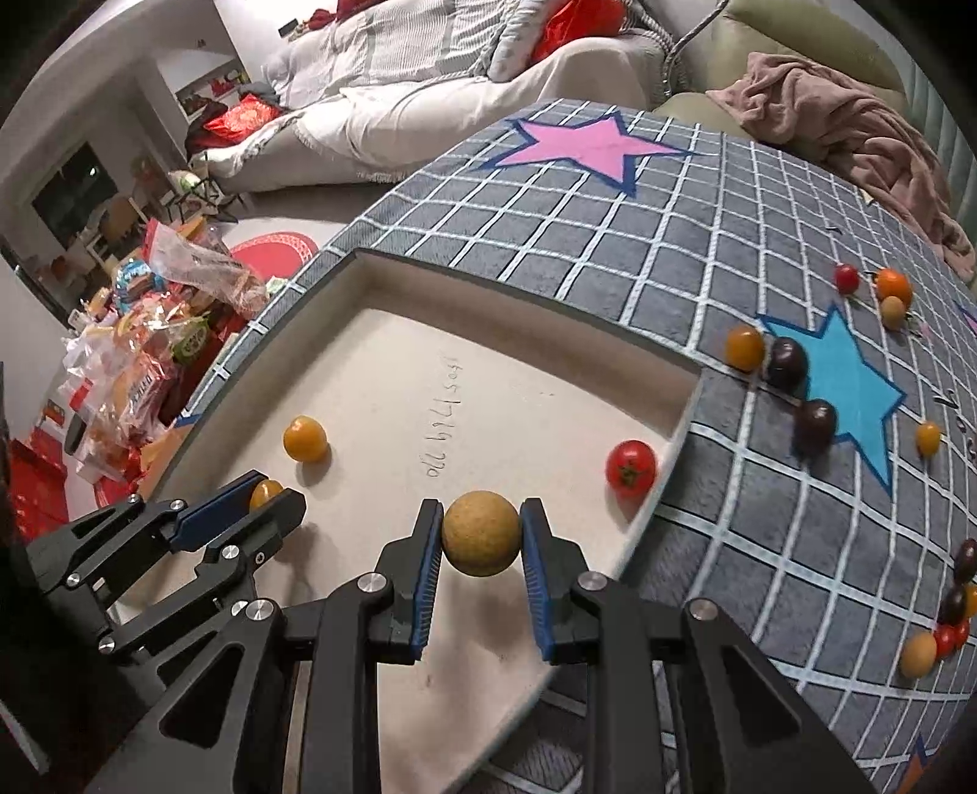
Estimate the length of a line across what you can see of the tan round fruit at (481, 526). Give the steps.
Real size ~ 2.6 cm
Endpoints: (481, 490), (481, 577)
Size in pixels = 577 - 490 = 87 px
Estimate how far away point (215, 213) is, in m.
1.745
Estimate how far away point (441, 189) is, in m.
0.293
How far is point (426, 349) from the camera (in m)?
0.200
